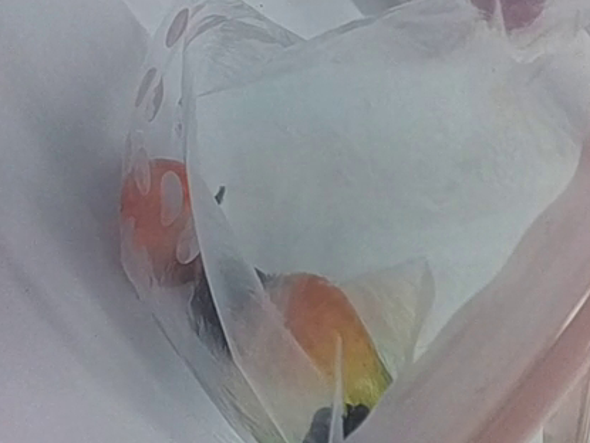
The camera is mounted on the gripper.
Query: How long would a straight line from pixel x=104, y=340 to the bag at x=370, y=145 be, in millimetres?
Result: approx. 254 mm
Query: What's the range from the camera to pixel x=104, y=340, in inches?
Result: approx. 13.0 in
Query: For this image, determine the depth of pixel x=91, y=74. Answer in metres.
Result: approx. 0.359 m
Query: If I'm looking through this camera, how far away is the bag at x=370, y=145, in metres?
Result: approx. 0.381 m
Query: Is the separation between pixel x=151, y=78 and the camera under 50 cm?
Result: yep
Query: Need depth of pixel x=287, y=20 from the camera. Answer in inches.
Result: approx. 16.3 in
